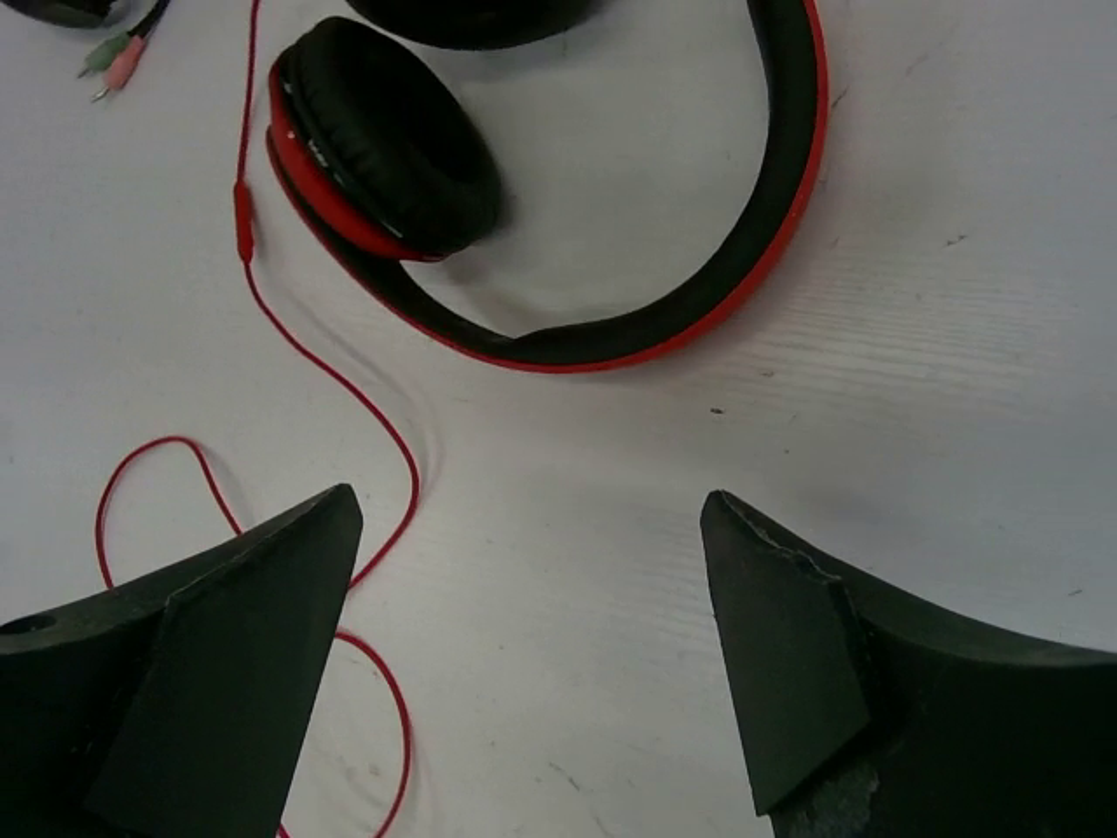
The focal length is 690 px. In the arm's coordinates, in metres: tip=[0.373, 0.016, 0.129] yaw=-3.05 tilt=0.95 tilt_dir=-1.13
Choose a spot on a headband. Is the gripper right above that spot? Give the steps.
Headband: at (774, 227)
Where the gripper would land: (677, 471)
Gap right in the image ≈ 0.038 m
Gap up in the image ≈ 0.077 m
Image right, in the arm's axes = (cos(yaw), sin(yaw)) = (cos(-3.05), sin(-3.05)) = (-0.996, -0.091)
Image up, in the arm's axes = (-sin(yaw), cos(yaw)) = (0.091, -0.996)
Move = gap right × image right + gap up × image up = 0.038 × (-0.996, -0.091) + 0.077 × (0.091, -0.996) = (-0.031, -0.080) m
Goal = tip + move = (0.373, 0.016) + (-0.031, -0.080) = (0.342, -0.064) m
Length of the move = √((-0.031)² + (-0.080)²) = 0.086 m
Lined up (within 0.02 m)? 0.086 ≥ 0.02, so no
